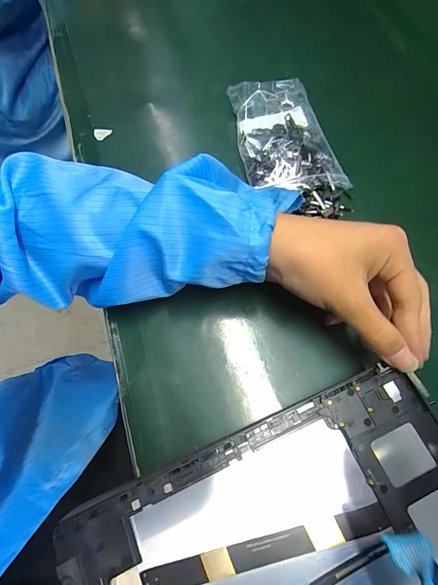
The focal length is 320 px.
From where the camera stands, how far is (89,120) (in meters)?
0.348

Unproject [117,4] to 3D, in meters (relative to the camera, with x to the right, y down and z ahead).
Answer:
(-0.173, -0.491, 0.554)

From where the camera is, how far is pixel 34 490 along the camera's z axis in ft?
0.845

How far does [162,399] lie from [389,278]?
178 millimetres

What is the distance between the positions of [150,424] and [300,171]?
245 millimetres

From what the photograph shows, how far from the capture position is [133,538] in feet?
0.611

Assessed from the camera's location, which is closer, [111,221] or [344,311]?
[344,311]

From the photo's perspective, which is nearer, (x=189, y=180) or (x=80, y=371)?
(x=189, y=180)

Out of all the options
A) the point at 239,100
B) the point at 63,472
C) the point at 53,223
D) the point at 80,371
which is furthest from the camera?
the point at 80,371

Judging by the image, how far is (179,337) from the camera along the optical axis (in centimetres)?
25.9

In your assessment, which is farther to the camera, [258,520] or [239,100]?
[239,100]

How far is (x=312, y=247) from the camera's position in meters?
0.201

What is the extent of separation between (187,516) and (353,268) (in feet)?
0.587

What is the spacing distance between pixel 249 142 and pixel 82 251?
0.638 feet

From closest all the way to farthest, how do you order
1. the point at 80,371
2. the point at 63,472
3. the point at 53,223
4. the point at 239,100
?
the point at 53,223
the point at 63,472
the point at 239,100
the point at 80,371

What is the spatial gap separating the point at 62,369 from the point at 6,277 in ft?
0.749

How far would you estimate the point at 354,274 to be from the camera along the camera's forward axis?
0.201 m

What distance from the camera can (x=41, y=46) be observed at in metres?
0.626

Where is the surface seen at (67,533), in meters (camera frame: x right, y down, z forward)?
(-0.088, 0.139, 0.188)

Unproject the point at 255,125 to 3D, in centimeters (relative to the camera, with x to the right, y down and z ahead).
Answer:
(3.8, -17.3, 33.7)

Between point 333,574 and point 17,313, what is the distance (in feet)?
3.572

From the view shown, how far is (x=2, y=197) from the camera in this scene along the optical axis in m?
0.230

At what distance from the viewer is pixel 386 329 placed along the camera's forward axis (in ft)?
0.658
